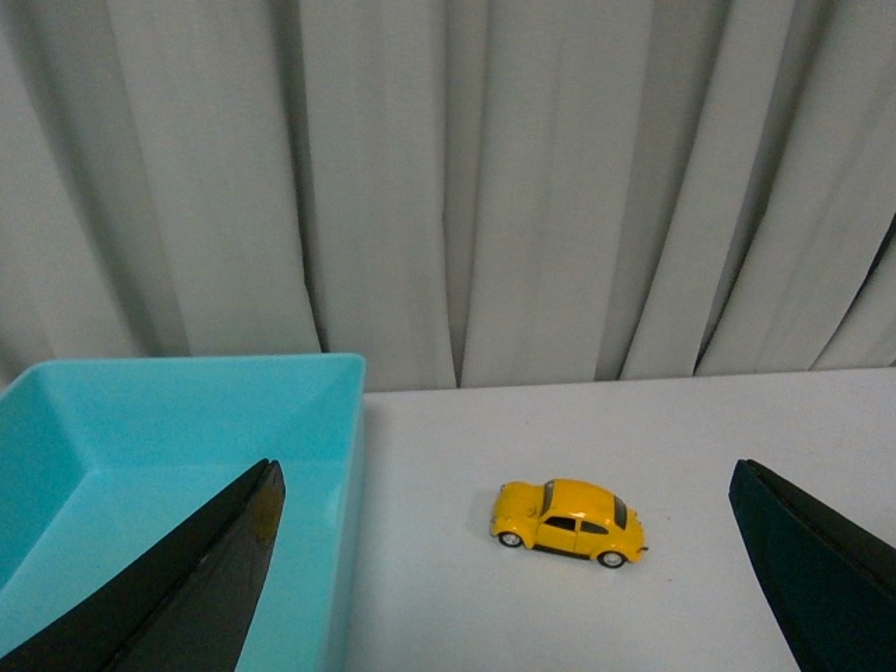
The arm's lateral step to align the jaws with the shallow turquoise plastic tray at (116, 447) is 27.3 cm left.
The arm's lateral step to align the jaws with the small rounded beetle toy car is 7.0 cm right.
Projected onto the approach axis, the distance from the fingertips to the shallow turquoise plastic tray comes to 26.6 cm.
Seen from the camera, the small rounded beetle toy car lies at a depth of 37.3 cm.
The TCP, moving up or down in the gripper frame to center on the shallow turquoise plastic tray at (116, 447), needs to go 22.4 cm down.
